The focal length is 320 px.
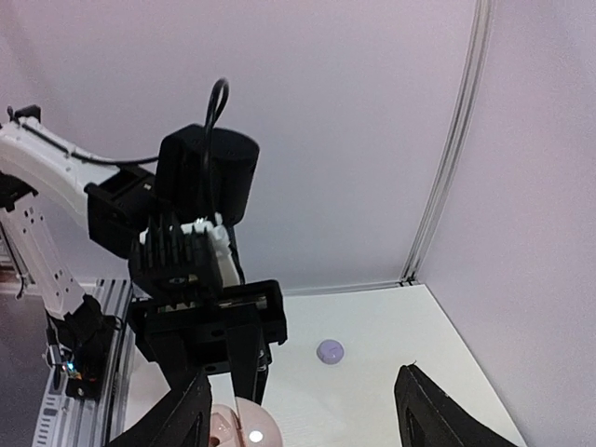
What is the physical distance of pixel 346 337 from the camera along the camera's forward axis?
2.056ft

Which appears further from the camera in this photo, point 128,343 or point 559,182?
point 128,343

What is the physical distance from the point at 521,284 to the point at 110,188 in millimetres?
641

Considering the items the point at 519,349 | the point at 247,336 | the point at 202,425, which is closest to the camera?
the point at 202,425

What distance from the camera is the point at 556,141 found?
0.399 m

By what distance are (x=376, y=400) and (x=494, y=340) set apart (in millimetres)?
276

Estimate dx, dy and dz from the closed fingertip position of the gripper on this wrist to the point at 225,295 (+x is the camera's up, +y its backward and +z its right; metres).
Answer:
(0.007, -0.097, -0.047)

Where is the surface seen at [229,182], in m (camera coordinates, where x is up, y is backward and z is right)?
(0.027, -0.216, -0.048)

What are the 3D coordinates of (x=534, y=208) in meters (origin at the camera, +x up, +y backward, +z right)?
(0.025, -0.458, 0.417)

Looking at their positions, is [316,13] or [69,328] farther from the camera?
[316,13]

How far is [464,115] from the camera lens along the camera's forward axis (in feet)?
2.013

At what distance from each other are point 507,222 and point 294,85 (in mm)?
479

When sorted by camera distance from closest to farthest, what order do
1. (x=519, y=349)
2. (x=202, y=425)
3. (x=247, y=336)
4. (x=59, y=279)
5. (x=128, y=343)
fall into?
(x=202, y=425), (x=247, y=336), (x=59, y=279), (x=519, y=349), (x=128, y=343)

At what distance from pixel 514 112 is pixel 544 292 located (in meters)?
0.337

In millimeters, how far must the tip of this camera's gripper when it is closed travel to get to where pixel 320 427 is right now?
458

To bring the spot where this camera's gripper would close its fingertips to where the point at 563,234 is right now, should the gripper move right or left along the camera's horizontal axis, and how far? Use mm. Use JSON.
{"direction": "right", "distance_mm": 432}

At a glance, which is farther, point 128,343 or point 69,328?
point 128,343

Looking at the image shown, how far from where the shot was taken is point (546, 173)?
42.6cm

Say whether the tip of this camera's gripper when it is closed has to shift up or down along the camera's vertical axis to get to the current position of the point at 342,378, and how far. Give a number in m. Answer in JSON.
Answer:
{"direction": "down", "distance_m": 0.237}

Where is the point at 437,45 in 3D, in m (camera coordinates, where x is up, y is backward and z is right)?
(0.361, -0.537, 0.281)

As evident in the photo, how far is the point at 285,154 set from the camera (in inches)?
23.75

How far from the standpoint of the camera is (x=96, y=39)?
40.6 centimetres

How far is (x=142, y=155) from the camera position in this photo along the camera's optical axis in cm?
54.0

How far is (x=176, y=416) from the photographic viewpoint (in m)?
0.065

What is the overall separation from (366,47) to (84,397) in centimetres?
80.8

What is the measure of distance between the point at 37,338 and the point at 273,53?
736mm

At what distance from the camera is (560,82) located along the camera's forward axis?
1.212 feet
